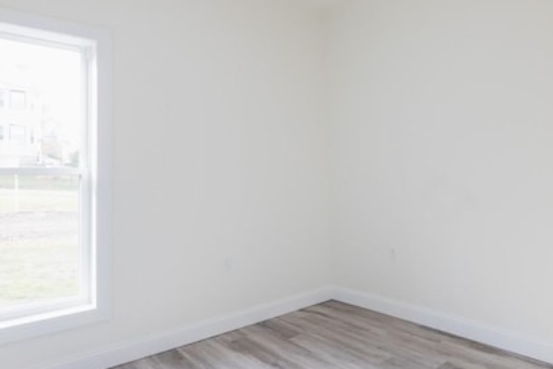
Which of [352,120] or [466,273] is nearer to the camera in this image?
[466,273]

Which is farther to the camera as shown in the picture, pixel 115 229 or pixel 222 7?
pixel 222 7

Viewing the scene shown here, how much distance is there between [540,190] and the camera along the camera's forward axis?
2.73m

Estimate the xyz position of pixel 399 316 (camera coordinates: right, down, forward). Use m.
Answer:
(1.04, 1.10, 3.59)

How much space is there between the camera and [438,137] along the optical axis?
129 inches

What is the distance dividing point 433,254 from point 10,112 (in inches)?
125

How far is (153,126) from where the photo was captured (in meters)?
2.94

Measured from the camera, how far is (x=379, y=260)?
12.4 feet

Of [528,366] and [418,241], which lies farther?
[418,241]

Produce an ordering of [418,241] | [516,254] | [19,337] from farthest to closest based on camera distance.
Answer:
[418,241]
[516,254]
[19,337]

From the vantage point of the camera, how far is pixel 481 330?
3067 millimetres

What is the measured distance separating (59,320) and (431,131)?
2956mm

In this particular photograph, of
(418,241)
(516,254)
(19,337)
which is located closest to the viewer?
(19,337)

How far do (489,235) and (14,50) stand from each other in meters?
3.43

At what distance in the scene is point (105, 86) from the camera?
2696 millimetres

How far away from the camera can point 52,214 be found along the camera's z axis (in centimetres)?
268

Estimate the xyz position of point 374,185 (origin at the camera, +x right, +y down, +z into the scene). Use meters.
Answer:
(0.89, 0.00, 3.78)

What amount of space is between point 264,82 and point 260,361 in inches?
88.8

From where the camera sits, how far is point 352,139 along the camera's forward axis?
3941 mm

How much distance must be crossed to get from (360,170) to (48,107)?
263 cm

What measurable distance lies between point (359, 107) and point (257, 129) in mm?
1010

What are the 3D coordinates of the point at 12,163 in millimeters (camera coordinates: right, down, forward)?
(-1618, -132, 2496)

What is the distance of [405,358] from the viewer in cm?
283
